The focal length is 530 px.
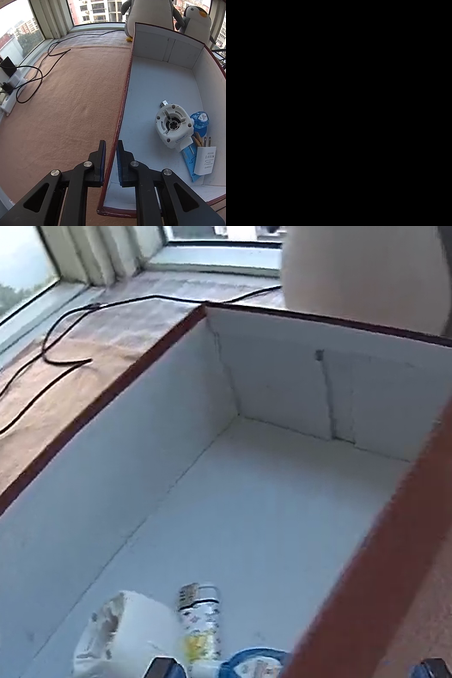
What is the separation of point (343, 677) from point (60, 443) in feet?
0.629

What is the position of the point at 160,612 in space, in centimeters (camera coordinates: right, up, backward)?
(-3.3, -7.8, -25.2)

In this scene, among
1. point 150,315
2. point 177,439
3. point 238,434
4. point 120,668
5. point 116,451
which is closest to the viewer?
point 120,668

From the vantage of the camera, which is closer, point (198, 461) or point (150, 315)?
point (198, 461)

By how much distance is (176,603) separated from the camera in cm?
30.6

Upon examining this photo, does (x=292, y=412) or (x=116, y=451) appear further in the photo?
(x=292, y=412)

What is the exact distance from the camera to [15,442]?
1.609ft

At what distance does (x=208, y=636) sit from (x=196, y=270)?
509 mm

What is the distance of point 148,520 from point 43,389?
0.865ft

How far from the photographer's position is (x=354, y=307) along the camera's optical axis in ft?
1.319

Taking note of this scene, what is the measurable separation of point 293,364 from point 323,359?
25 mm

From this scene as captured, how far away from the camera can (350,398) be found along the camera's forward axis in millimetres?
333

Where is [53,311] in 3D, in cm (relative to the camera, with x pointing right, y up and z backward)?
(-24.0, 19.7, -69.0)

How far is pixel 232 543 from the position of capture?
327 mm

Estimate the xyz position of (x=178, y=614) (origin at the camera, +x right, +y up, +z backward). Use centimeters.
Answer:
(-2.8, -9.2, -29.4)

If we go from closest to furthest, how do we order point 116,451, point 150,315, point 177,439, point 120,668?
1. point 120,668
2. point 116,451
3. point 177,439
4. point 150,315

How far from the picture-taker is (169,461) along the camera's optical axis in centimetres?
36.7

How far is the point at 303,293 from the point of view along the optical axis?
428mm

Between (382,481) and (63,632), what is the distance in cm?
22.6

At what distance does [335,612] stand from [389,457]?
19.3 centimetres

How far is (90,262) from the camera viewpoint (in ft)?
2.282

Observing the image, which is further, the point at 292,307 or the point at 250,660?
the point at 292,307

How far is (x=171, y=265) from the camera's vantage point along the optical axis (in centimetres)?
67.8
